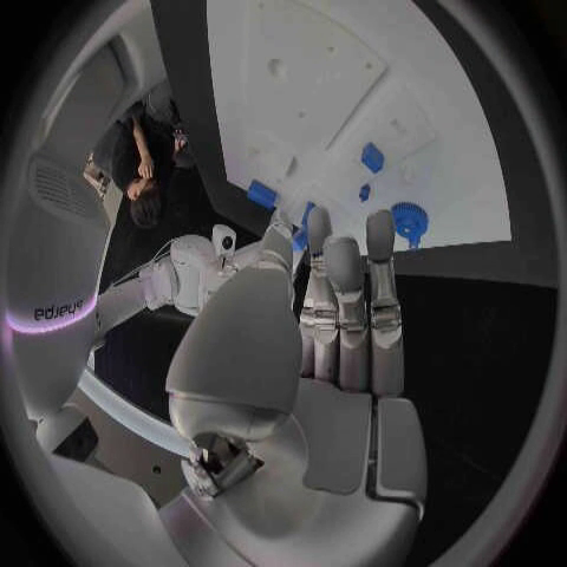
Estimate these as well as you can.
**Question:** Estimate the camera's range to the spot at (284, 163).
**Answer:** The spot at (284, 163) sits 203 millimetres from the camera.

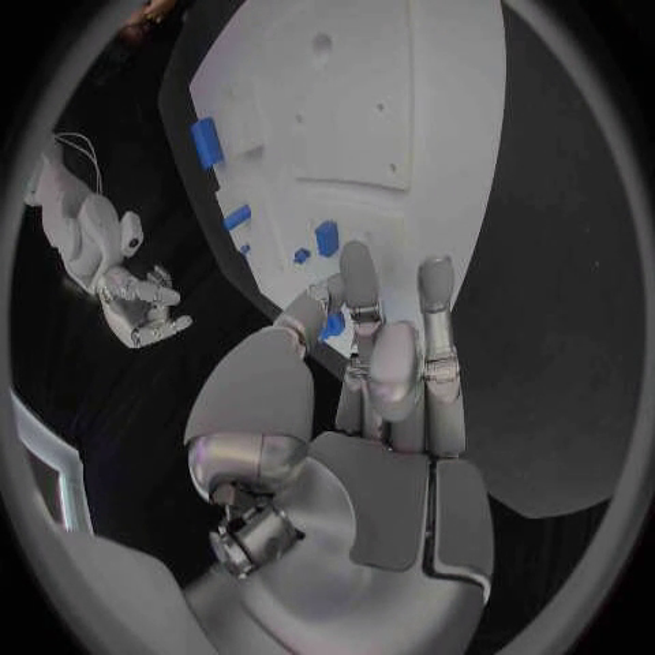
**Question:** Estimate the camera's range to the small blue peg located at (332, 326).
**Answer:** The small blue peg located at (332, 326) sits 247 millimetres from the camera.

